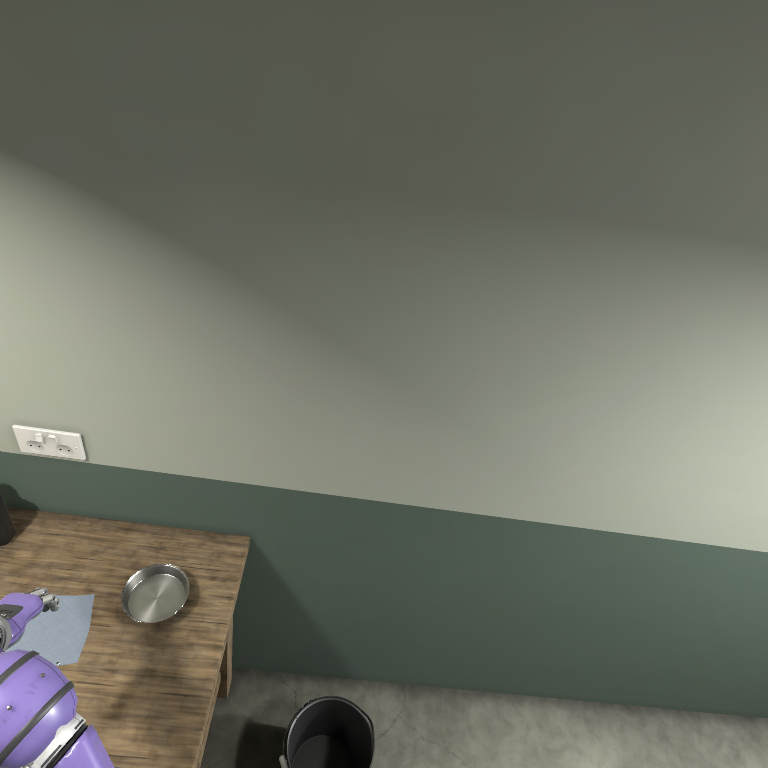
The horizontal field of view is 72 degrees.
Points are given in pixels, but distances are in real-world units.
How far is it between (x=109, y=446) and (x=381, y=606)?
0.970m

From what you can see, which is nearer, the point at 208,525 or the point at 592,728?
the point at 208,525

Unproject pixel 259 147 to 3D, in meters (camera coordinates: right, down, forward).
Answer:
(-0.193, -0.367, 0.825)

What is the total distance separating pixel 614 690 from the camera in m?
2.104

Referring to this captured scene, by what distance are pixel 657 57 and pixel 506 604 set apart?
1499mm

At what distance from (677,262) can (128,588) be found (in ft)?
4.500

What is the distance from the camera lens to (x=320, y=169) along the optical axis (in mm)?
845

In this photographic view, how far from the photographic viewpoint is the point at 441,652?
1.915 m

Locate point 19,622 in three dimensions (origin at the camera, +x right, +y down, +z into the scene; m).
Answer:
(-0.555, 0.363, 0.811)

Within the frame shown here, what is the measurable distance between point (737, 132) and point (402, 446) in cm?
84.2

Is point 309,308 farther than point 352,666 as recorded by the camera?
No

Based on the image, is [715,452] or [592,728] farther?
[592,728]

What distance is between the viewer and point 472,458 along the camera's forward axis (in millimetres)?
1265

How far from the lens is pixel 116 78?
0.768 m

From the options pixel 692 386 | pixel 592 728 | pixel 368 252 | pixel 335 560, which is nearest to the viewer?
pixel 368 252

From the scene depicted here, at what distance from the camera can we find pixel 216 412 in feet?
3.879

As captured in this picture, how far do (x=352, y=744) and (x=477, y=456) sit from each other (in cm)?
126.3

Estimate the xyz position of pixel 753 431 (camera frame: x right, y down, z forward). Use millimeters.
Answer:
(830, 107, 1196)

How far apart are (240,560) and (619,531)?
102.1 cm

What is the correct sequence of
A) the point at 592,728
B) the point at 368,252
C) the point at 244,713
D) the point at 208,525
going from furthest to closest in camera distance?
the point at 592,728 > the point at 244,713 > the point at 208,525 > the point at 368,252

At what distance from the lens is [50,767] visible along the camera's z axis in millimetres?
669

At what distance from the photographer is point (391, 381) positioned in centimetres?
111.9

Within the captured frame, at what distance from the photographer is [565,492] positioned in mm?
1340
